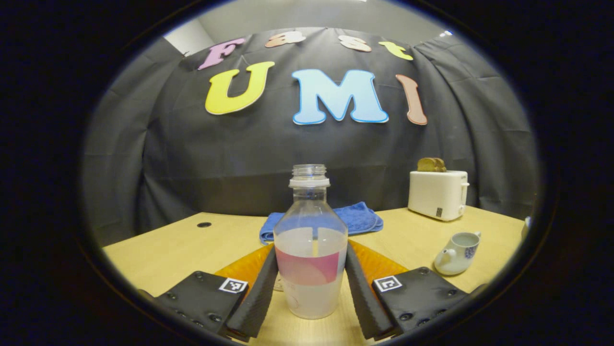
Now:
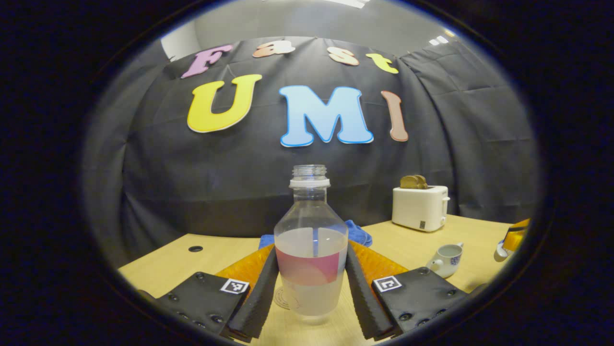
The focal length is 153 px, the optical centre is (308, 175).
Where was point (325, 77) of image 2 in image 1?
[338, 62]
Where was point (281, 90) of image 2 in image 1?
[293, 74]
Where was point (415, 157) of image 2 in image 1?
[435, 139]
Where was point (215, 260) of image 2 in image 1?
[221, 234]
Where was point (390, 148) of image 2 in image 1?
[407, 130]
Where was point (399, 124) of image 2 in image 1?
[416, 107]
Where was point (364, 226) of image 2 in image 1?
[377, 211]
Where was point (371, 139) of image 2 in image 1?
[386, 119]
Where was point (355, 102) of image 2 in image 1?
[369, 84]
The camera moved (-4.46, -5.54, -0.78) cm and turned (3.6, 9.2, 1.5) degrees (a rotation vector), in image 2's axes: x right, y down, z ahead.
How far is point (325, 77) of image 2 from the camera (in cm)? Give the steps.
Match in image 1: (338, 62)
Lens distortion: too large to triangulate
Depth by eye ≈ 58.1 cm
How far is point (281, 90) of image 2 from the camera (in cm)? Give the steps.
Match in image 1: (293, 74)
Lens distortion: too large to triangulate
Depth by eye ≈ 53.3 cm
